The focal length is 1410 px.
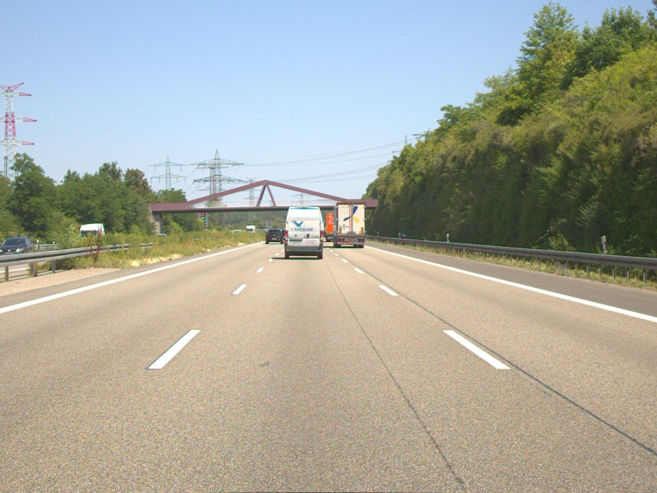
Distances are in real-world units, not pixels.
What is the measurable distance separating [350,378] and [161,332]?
6.72 metres

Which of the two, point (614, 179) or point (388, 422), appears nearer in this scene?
point (388, 422)

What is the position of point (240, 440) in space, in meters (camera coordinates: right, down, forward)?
(-0.64, 1.40, 10.22)

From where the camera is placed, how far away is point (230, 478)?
870cm

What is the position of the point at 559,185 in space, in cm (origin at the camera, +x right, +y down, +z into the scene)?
(1172, -308, 7156)

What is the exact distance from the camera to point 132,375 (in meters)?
14.7

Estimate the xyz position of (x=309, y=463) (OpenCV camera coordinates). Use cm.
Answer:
(-12, 141, 921)

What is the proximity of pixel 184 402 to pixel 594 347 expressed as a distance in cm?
777

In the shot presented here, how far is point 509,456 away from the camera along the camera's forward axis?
31.5ft

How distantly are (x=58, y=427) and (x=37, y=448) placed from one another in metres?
1.05

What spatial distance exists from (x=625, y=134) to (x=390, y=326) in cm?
3941

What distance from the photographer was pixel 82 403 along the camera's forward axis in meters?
12.4

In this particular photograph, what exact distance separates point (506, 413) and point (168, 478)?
4.06 meters

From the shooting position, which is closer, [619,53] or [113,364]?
[113,364]

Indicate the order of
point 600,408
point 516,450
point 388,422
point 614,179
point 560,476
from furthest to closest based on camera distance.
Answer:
1. point 614,179
2. point 600,408
3. point 388,422
4. point 516,450
5. point 560,476

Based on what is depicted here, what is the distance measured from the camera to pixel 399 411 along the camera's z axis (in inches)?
463

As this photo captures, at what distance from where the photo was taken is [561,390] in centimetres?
1356

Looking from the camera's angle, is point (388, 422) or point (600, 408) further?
point (600, 408)

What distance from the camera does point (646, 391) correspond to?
1352cm

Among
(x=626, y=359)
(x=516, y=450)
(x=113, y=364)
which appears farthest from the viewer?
(x=626, y=359)

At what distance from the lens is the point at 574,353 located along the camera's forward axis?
17802 mm

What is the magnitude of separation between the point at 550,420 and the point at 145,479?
4.01 metres

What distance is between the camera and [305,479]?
8.61 m
